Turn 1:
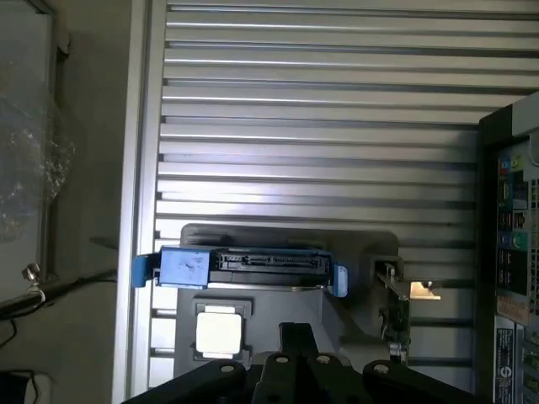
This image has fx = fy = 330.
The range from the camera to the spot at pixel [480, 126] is 33.0 centimetres.
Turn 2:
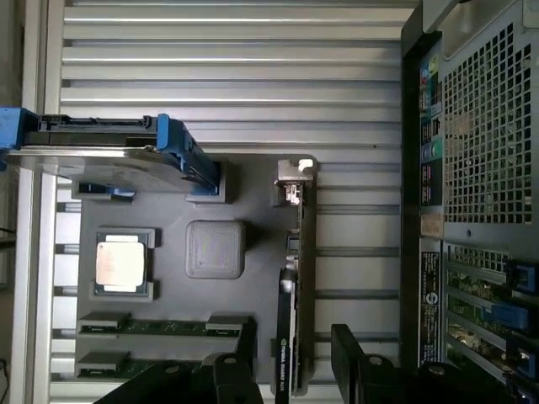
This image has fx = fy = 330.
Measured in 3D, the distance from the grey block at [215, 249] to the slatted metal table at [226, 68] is 22.1 centimetres.
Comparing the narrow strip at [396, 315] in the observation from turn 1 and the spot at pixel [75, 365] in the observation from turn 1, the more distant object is the spot at pixel [75, 365] in the observation from turn 1.
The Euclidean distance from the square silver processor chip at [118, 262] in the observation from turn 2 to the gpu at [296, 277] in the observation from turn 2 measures 16.3 centimetres.
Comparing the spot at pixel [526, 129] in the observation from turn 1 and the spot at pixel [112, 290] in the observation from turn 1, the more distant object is the spot at pixel [112, 290] in the observation from turn 1.
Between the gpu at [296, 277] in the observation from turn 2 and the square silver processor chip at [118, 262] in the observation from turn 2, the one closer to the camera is the gpu.
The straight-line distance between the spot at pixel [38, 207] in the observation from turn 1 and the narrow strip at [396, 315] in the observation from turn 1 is 114.4 centimetres.
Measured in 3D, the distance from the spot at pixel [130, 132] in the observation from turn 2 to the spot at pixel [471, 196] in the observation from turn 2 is 21.3 centimetres.
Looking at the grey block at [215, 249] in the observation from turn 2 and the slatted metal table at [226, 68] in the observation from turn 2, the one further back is the slatted metal table.
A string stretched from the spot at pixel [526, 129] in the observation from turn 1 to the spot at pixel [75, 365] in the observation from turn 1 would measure 142.8 centimetres.
